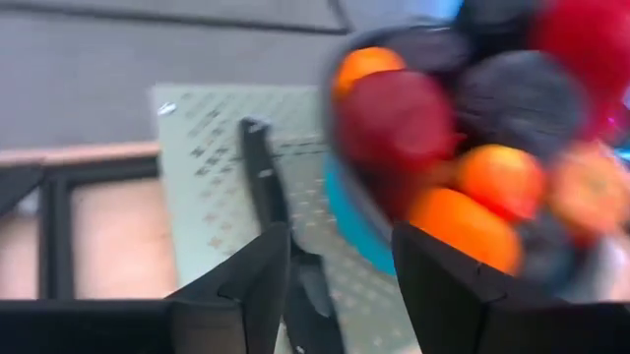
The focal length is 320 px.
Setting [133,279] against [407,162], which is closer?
[407,162]

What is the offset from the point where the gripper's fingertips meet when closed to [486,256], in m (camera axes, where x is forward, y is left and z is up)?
(0.017, -0.058, -0.011)

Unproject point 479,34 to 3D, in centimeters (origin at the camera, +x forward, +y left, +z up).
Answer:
(19.5, -10.0, 9.0)

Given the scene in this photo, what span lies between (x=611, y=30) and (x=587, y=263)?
116 millimetres

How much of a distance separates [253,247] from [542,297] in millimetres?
64

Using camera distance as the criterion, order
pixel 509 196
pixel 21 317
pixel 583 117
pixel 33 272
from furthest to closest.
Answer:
pixel 33 272 > pixel 583 117 > pixel 509 196 > pixel 21 317

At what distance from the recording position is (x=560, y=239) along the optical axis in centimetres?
15.4

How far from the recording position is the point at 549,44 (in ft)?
0.555

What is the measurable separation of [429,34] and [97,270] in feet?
1.031

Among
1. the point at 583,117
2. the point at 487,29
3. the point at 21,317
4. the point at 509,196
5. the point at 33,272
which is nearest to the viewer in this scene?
the point at 21,317

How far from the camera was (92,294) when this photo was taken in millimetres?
261

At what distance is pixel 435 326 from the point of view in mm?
76

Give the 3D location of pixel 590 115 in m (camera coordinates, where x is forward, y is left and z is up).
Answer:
(0.160, -0.139, 0.033)

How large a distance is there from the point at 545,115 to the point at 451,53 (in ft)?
0.199

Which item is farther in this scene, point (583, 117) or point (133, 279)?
point (133, 279)

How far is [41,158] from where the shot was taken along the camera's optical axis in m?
0.278

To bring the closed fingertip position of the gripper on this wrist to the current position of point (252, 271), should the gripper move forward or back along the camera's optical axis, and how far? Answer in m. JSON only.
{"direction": "back", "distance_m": 0.041}

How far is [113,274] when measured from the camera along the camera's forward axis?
10.75 inches

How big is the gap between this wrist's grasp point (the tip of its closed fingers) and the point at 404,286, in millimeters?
25

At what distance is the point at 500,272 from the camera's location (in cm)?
6.9

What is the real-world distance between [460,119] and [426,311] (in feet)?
0.373

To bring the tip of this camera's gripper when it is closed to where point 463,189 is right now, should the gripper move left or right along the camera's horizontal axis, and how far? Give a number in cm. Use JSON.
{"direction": "right", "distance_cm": 5.4}

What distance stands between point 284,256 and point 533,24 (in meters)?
0.193

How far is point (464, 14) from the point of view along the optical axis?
0.207 metres

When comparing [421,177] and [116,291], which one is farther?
[116,291]

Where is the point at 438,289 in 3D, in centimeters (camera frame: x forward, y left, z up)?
(7.4, -2.8, -2.6)

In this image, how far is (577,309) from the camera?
0.040m
